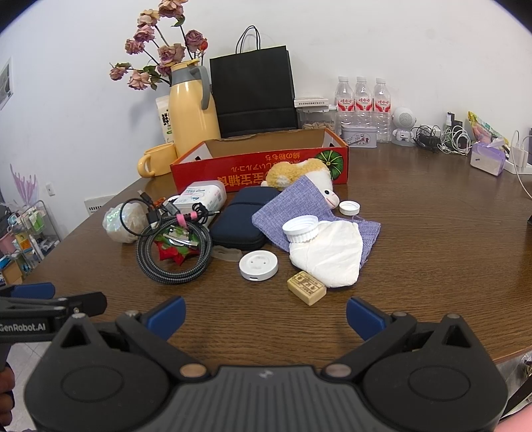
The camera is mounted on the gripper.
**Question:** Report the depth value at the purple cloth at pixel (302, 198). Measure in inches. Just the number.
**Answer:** 12.2

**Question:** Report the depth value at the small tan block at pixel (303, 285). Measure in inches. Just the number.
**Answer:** 8.7

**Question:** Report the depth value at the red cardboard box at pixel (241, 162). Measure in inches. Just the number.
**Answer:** 16.6

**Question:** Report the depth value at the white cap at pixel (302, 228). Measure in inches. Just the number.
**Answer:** 10.5

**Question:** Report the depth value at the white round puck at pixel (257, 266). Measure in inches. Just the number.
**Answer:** 10.1

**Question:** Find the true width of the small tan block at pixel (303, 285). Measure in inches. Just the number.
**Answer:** 0.9

